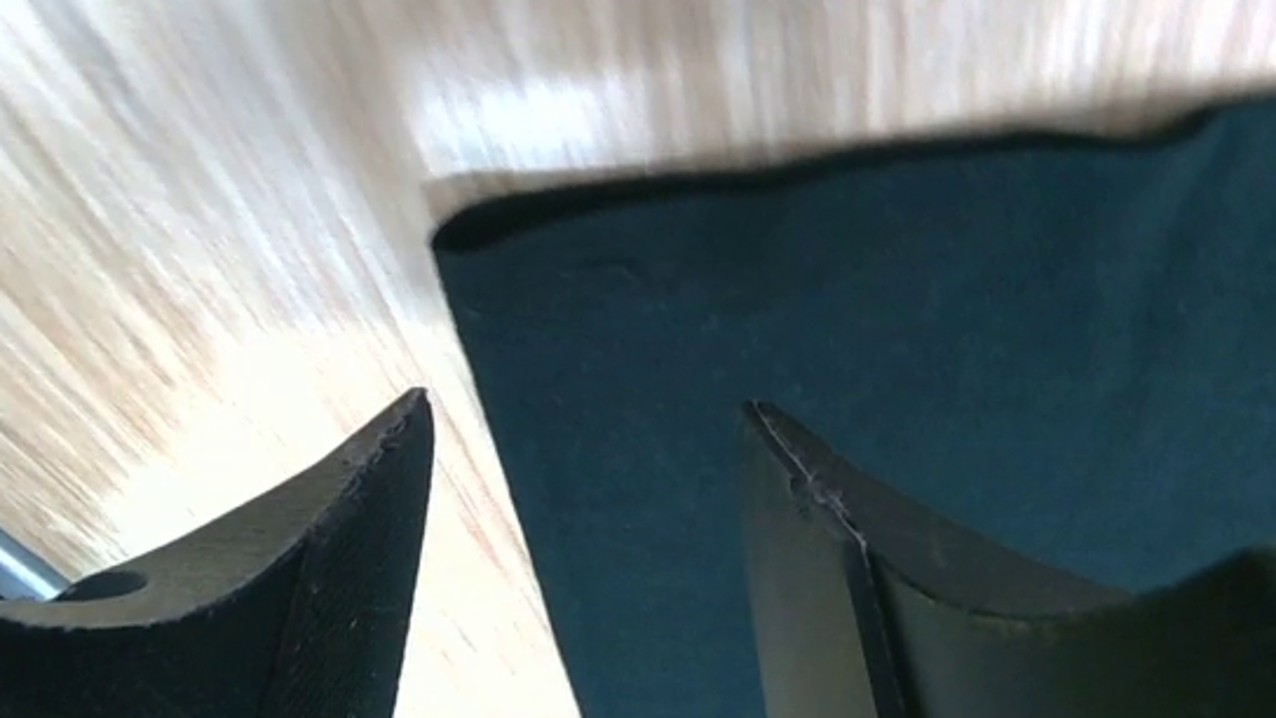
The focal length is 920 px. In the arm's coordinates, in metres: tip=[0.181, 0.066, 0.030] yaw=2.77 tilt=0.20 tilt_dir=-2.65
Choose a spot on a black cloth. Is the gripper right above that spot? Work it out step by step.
Black cloth: at (1084, 343)
Where the gripper would land: (572, 320)
Offset right in the image: about 0.105 m
Offset up in the image: about -0.017 m
Image right, in the arm's axes = (cos(yaw), sin(yaw)) = (cos(2.77), sin(2.77)) = (-0.932, 0.363)
Image up, in the arm's axes = (-sin(yaw), cos(yaw)) = (-0.363, -0.932)
Move = offset right * image right + offset up * image up = 0.105 * (-0.932, 0.363) + (-0.017) * (-0.363, -0.932) = (-0.092, 0.054) m
Target = tip + move = (0.181, 0.066) + (-0.092, 0.054) = (0.089, 0.120) m
Distance to move = sqrt((-0.092)^2 + 0.054^2) = 0.107 m
Lined up (within 0.02 m)? 0.107 >= 0.02, so no
